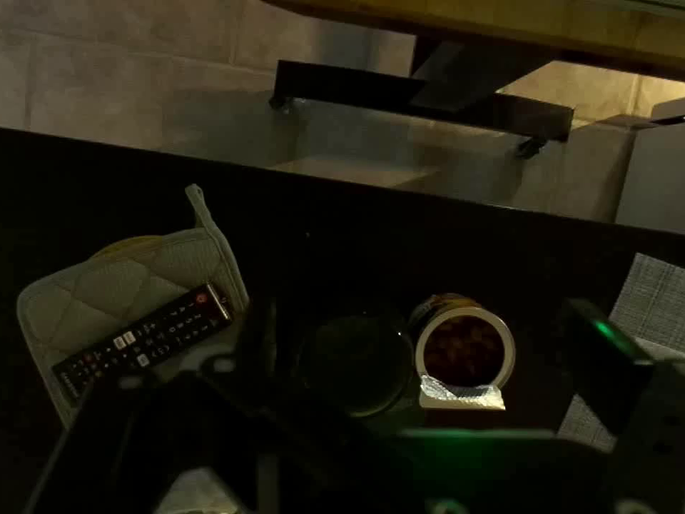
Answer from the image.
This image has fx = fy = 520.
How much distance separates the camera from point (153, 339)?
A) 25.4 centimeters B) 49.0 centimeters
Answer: B)
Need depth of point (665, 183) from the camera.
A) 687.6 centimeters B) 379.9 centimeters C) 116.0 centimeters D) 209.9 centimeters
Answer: C)
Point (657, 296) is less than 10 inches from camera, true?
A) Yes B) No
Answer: B)
